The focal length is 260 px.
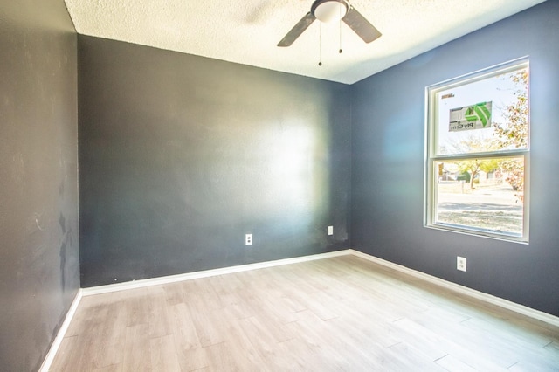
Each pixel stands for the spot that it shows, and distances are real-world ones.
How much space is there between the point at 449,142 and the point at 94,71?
3.69 meters

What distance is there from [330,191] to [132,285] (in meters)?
2.69

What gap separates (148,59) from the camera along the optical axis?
272cm

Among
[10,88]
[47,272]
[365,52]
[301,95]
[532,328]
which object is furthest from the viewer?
[301,95]

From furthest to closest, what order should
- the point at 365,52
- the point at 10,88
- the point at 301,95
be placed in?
1. the point at 301,95
2. the point at 365,52
3. the point at 10,88

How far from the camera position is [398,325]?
198cm

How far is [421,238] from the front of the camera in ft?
9.66

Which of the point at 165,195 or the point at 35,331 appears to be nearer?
the point at 35,331

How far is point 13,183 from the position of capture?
3.91ft

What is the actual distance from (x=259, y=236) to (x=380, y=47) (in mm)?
2569

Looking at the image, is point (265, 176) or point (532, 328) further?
point (265, 176)

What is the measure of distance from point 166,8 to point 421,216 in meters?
3.24

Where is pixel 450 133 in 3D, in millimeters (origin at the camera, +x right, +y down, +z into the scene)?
(1831, -567, 2762)

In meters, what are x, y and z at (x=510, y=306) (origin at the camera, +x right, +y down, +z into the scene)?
(1.98, 1.04, 2.21)

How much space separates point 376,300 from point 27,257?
2.53 metres

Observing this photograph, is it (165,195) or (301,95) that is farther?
(301,95)

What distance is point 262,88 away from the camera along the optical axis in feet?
10.8

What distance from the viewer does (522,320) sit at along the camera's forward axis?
2.04m

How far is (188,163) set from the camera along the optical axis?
2.90m

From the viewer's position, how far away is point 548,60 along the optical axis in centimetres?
202

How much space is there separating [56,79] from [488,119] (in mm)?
3596

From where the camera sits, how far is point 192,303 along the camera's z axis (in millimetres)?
2334

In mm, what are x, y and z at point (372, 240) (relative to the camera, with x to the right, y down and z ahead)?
(1294, 760, 3584)
